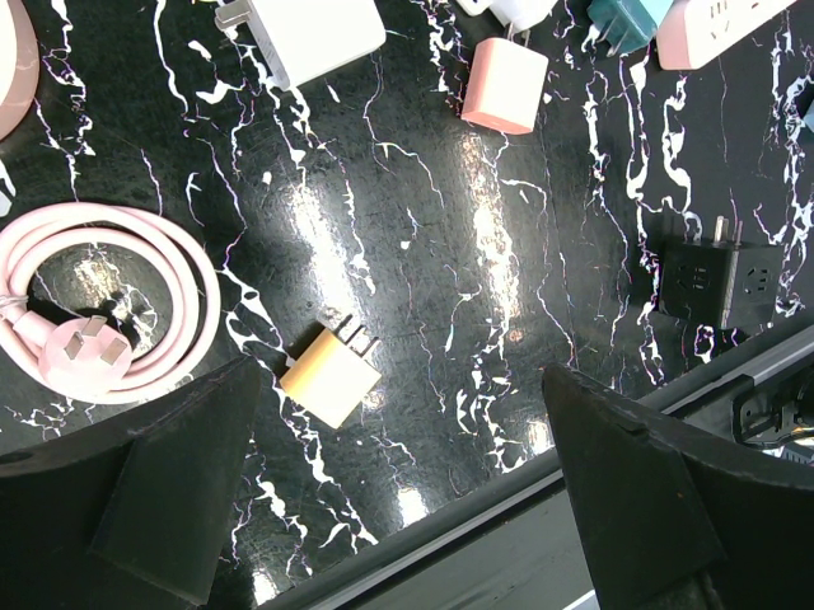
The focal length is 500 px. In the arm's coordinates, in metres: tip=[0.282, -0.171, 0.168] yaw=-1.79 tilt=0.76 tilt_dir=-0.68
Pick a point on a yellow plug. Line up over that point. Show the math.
Yellow plug: at (332, 378)
Going straight down, the gripper lands at: (300, 292)
Error right in the image ~ 0.012 m
Error up in the image ~ -0.046 m
Image right, in the arm's axes = (cos(yaw), sin(yaw)) = (cos(-1.79), sin(-1.79)) = (-0.217, -0.976)
Image up, in the arm's axes = (-sin(yaw), cos(yaw)) = (0.976, -0.217)
Move = error right * image right + error up * image up = 0.012 * (-0.217, -0.976) + (-0.046) * (0.976, -0.217) = (-0.048, -0.002) m
New position = tip + move = (0.282, -0.171) + (-0.048, -0.002) = (0.234, -0.173) m
Length of the move = sqrt((-0.048)**2 + (-0.002)**2) = 0.048 m
Already lined up (within 0.02 m)? 0.048 >= 0.02, so no
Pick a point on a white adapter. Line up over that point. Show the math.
White adapter: at (307, 38)
Going straight down, the gripper lands at: (300, 292)
Error right in the image ~ -0.001 m
Error up in the image ~ 0.127 m
Image right, in the arm's axes = (cos(yaw), sin(yaw)) = (cos(-1.79), sin(-1.79)) = (-0.217, -0.976)
Image up, in the arm's axes = (-sin(yaw), cos(yaw)) = (0.976, -0.217)
Move = error right * image right + error up * image up = -0.001 * (-0.217, -0.976) + 0.127 * (0.976, -0.217) = (0.124, -0.027) m
New position = tip + move = (0.282, -0.171) + (0.124, -0.027) = (0.406, -0.198) m
Length of the move = sqrt(0.124**2 + (-0.027)**2) = 0.127 m
Already lined up (within 0.02 m)? 0.127 >= 0.02, so no
